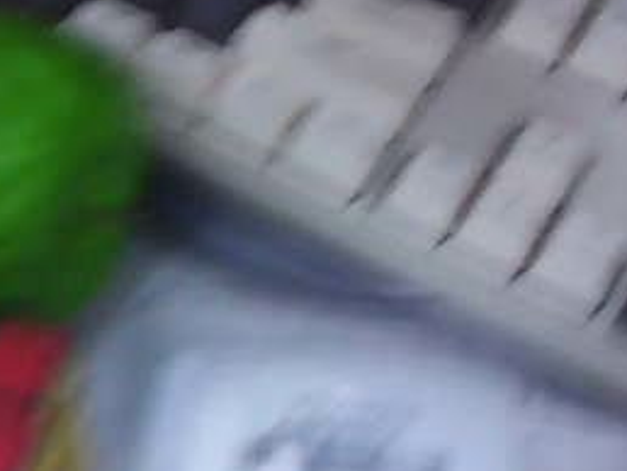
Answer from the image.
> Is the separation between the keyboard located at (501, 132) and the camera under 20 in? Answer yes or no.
yes
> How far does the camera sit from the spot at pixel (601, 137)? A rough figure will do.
It's about 11 in away.
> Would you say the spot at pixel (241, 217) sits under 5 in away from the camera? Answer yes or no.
no
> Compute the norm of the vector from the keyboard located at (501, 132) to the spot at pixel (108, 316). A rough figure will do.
Looks like 4 in.
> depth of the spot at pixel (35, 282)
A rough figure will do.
Close to 10 in.
